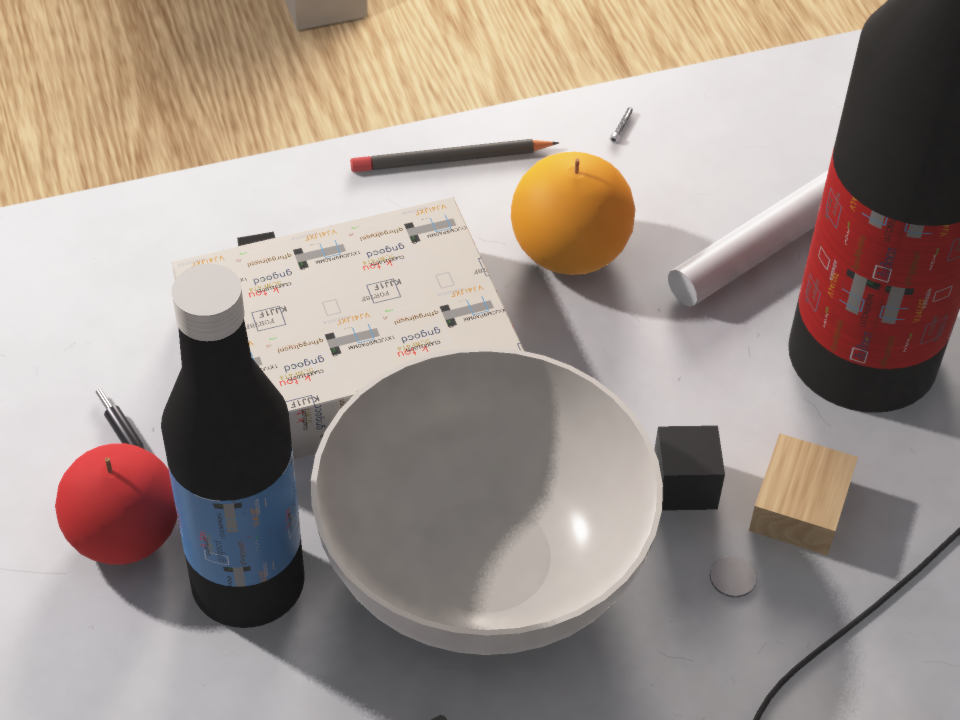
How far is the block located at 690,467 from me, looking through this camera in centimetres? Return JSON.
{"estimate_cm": 98.2}
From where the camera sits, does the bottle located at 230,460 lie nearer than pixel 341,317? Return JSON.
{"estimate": true}
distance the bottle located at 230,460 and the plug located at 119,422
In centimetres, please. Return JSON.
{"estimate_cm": 20.0}
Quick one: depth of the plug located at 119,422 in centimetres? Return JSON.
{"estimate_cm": 102.3}
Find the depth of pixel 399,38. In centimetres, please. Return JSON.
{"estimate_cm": 218.5}
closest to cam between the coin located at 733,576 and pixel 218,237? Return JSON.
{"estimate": "coin located at 733,576"}
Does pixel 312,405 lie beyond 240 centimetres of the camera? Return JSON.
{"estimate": false}
